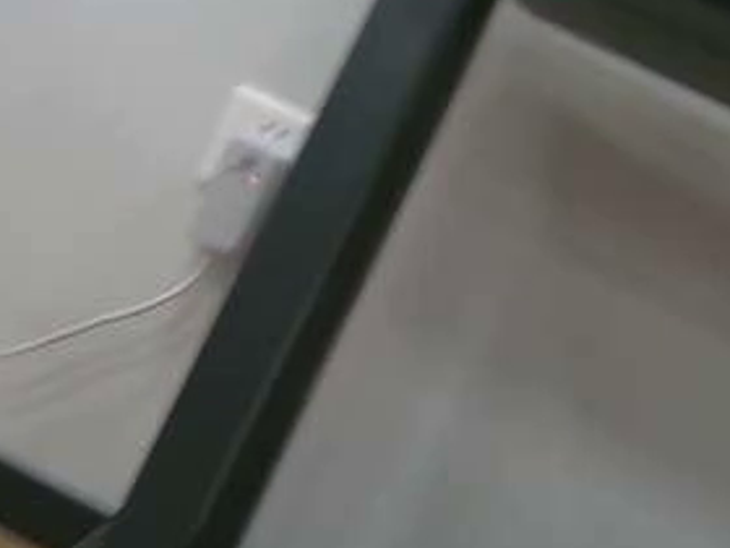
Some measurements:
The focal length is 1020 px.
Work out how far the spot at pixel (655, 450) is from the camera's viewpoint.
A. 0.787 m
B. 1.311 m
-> A
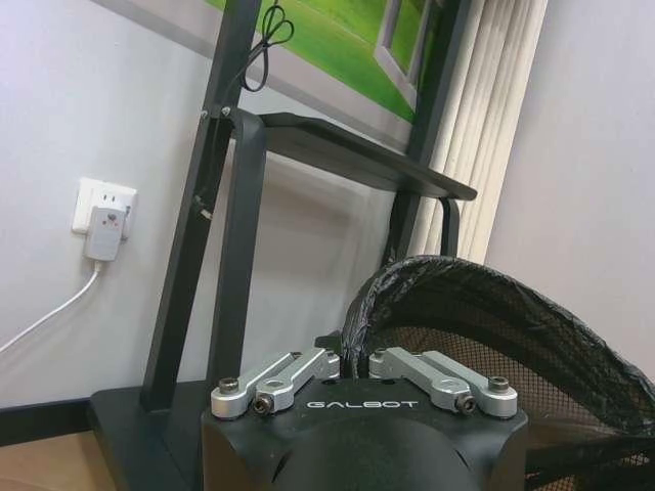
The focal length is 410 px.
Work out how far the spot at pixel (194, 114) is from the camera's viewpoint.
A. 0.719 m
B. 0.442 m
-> A
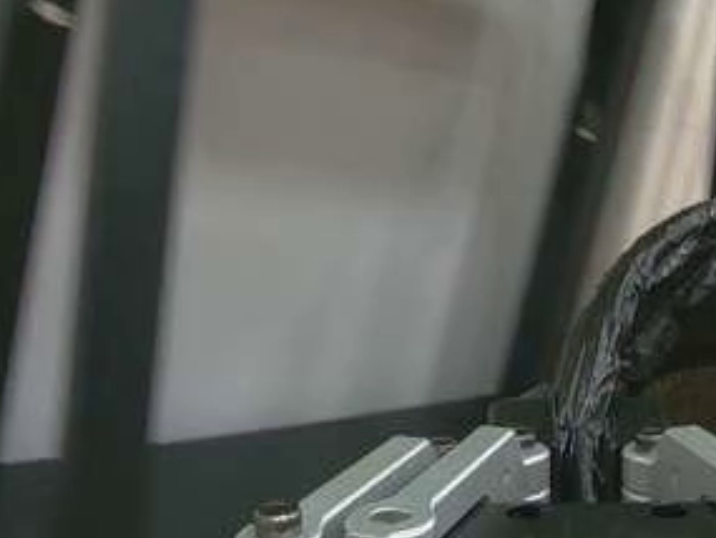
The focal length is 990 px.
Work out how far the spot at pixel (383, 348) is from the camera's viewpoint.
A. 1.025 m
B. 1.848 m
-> A
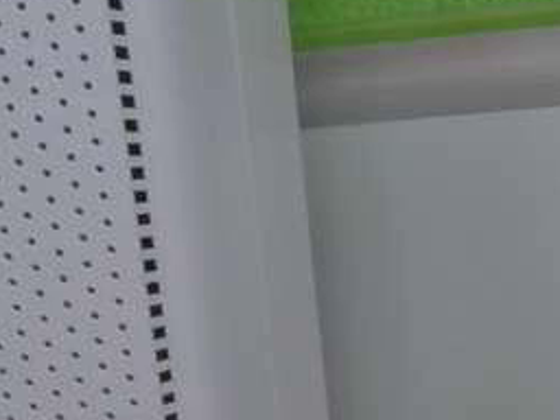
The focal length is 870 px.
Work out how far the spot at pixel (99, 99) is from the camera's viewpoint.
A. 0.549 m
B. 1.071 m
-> A
